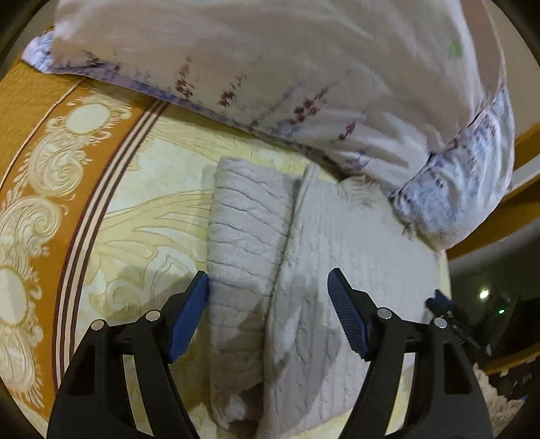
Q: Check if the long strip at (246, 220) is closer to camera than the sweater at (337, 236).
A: yes
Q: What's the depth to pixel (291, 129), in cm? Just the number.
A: 17.8
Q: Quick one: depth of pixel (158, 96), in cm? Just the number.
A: 14.2
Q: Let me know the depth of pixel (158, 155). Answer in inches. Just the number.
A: 5.1
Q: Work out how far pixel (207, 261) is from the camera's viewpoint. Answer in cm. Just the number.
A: 11.6
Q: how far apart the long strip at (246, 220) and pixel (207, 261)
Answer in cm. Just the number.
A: 3.4
